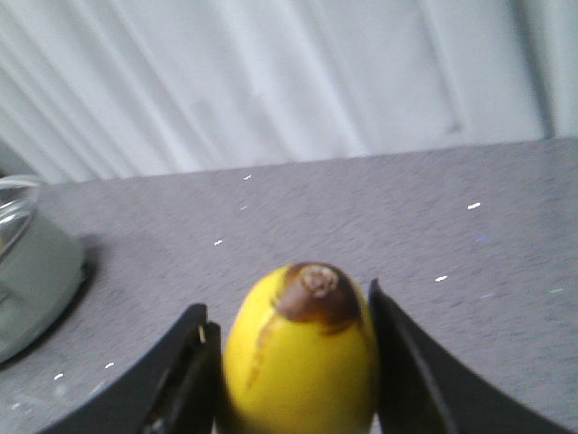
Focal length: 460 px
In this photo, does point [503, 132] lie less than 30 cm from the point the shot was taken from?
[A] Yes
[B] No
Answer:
[B]
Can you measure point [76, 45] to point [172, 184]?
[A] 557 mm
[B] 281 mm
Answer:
[B]
